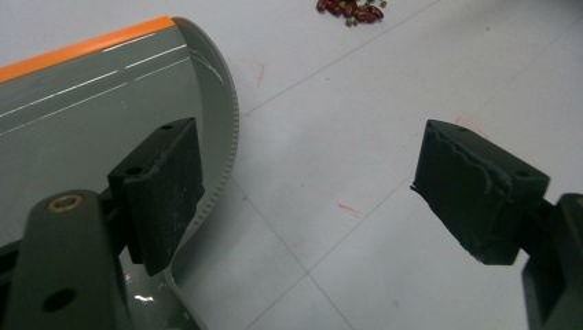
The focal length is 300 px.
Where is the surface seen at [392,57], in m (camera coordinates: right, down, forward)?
(0.075, -0.080, 0.221)

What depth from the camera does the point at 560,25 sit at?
273 mm

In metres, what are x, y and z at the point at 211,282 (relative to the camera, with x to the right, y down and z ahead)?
(-0.038, 0.055, 0.140)

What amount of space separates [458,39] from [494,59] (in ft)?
0.107

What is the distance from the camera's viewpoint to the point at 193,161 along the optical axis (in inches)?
3.88

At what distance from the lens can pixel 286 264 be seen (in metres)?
0.149

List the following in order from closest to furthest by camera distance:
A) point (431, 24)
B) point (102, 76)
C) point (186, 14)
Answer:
point (102, 76)
point (186, 14)
point (431, 24)

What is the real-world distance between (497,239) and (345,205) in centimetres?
9.4

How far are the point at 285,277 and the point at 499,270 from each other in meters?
0.121

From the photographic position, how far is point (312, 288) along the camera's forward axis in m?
0.147

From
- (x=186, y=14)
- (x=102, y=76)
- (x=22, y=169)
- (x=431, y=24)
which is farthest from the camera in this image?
(x=431, y=24)

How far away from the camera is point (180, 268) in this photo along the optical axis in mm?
141

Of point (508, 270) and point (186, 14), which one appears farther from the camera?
point (186, 14)

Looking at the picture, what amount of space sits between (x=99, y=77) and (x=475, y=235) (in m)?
0.201

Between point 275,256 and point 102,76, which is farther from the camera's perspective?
point 102,76

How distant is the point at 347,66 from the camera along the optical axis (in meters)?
0.210

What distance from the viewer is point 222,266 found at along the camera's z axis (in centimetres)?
14.4

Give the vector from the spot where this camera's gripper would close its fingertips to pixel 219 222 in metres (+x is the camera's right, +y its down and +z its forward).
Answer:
(-0.042, 0.034, 0.045)

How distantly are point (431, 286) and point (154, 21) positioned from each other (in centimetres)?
23.1

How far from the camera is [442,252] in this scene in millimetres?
165

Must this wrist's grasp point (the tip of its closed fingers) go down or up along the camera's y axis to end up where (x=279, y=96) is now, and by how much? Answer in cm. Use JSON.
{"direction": "up", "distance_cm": 3.9}

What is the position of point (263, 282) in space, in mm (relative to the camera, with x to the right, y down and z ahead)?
(-14, 57, 144)

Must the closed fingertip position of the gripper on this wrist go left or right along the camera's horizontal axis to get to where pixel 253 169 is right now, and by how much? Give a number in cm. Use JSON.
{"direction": "left", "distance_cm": 2.6}

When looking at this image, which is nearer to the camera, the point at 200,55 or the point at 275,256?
the point at 275,256

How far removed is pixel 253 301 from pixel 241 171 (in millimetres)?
67

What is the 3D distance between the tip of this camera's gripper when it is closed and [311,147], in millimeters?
72

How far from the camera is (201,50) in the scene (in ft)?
0.616
